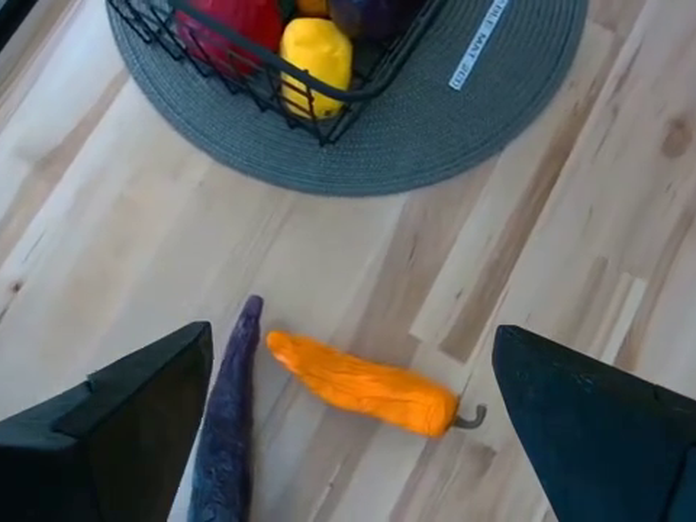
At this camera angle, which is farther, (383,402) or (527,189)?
(527,189)

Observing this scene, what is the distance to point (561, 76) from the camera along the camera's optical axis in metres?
0.354

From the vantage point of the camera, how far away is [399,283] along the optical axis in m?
0.323

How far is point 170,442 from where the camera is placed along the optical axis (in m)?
0.080

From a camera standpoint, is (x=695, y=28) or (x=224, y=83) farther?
(x=695, y=28)

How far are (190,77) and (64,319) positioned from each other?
0.630ft

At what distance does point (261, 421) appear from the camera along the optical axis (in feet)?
0.993

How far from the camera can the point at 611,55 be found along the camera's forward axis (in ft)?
1.183

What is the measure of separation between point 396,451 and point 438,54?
28.2 centimetres

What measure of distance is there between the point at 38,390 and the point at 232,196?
0.182 m

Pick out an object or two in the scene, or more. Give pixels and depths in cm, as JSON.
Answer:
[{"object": "orange pepper", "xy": [360, 383], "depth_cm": 28.8}]

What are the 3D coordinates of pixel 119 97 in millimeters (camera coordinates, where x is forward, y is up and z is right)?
(331, 119, -166)

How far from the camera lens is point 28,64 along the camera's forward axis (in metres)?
0.331

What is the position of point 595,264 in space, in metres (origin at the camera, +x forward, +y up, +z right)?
(0.334, -0.003, 0.171)

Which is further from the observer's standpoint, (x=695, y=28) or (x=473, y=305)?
(x=695, y=28)

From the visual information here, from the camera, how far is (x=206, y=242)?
319mm

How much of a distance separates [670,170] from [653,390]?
33.9cm

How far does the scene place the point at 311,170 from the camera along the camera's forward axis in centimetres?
33.1
